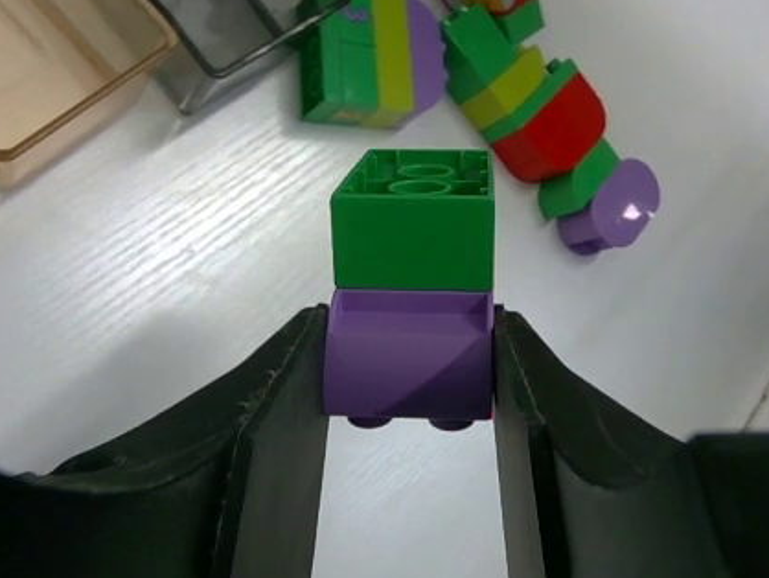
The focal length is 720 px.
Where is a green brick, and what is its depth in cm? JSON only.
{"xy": [413, 208], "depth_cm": 13.9}
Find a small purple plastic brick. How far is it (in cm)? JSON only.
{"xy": [626, 203], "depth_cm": 42.3}
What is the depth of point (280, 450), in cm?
9.9
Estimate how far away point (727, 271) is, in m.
0.504
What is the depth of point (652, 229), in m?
0.475
